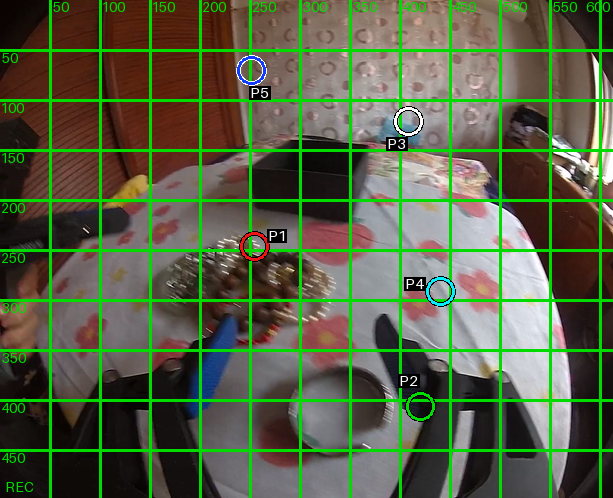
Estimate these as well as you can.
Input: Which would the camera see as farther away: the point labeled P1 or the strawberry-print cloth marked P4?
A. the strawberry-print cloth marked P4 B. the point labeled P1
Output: B
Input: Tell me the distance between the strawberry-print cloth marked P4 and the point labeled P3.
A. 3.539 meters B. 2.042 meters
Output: B
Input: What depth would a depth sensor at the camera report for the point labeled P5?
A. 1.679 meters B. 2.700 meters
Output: A
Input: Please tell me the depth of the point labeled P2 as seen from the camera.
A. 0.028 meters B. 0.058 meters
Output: B
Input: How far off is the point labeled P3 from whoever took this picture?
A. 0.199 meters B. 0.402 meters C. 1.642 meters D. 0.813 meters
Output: C
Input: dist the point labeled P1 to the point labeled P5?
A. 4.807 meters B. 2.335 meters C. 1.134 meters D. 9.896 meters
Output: B
